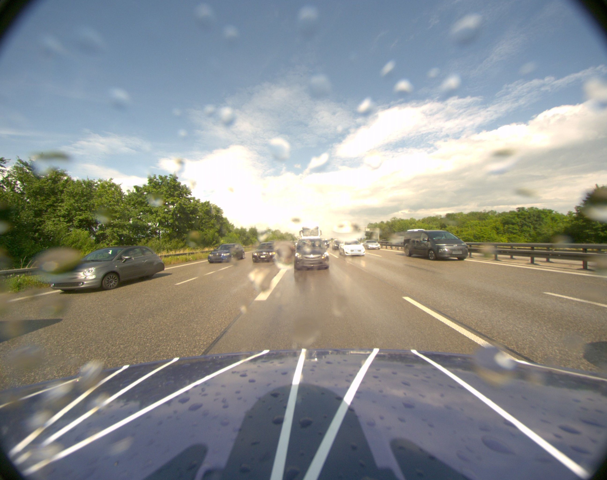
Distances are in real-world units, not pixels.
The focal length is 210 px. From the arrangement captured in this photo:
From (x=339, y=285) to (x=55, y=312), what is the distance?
7.97 metres

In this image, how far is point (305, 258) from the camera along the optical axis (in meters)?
10.3

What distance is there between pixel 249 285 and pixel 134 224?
78.2 feet

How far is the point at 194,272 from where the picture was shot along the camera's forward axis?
11.7 m

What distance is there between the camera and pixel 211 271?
1180cm

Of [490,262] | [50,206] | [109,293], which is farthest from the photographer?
[50,206]

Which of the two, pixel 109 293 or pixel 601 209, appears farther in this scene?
pixel 601 209

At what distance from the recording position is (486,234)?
61.2 metres

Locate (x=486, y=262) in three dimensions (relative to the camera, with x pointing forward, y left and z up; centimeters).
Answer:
(1248, -1062, -116)

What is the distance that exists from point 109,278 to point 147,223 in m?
18.0

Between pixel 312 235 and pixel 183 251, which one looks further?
pixel 312 235

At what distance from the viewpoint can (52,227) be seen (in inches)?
593

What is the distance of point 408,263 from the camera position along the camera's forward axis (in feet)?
42.8

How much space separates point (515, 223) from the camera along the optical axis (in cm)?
6180

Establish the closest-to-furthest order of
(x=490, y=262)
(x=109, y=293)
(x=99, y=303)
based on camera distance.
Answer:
(x=99, y=303) → (x=109, y=293) → (x=490, y=262)

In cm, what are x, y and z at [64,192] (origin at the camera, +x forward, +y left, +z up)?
(1719, 1933, 399)

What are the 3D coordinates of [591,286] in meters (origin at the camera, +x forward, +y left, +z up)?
(6.30, -8.46, -1.31)

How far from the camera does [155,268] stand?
9.31 meters

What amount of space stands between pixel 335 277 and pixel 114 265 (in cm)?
827

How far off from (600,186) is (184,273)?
158 feet

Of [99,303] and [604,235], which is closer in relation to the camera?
[99,303]

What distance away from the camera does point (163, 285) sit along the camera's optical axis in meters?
8.42

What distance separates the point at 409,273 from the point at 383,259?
6670mm
